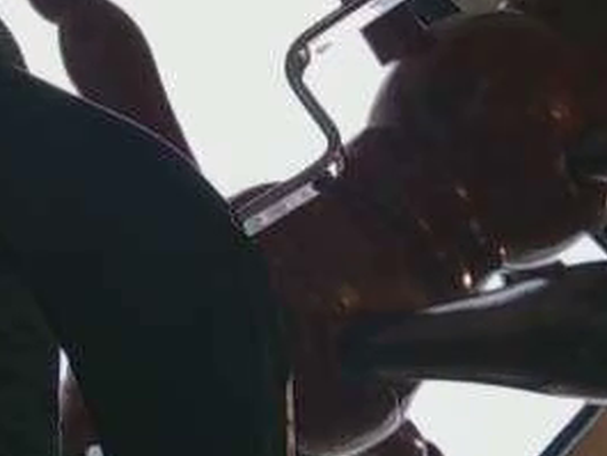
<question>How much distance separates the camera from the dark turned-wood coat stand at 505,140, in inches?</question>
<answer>11.4 in, roughly.</answer>
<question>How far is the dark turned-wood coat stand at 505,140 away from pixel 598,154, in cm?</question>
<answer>roughly 2.7 cm</answer>
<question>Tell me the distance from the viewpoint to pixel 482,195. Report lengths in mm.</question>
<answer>That's 290 mm.</answer>
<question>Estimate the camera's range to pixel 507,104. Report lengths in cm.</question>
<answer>Maybe 29.1 cm.</answer>
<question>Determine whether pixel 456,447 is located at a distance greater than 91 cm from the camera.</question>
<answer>Yes.</answer>
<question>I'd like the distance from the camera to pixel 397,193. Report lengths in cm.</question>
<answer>I'd say 28.4 cm.</answer>
